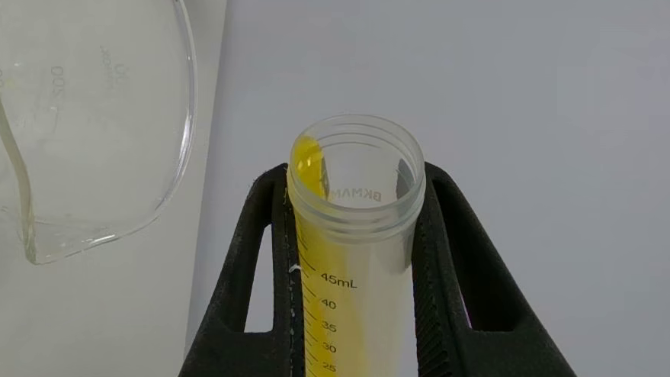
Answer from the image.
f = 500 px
From this vantage point, how far off is the spot at pixel x=498, y=102?

37.3 centimetres

Given 55 centimetres, is the spot at pixel x=286, y=146 nearer the camera than that? Reply YES or NO.

YES

What is the distance between the camera and the spot at pixel x=140, y=364?

30.7 centimetres

whether the spot at pixel x=264, y=143 is farther from the viewer than the spot at pixel x=618, y=355
Reply YES or NO.

YES

For the log: distance between the spot at pixel x=476, y=17 and the spot at pixel x=498, y=102?

7.1 centimetres

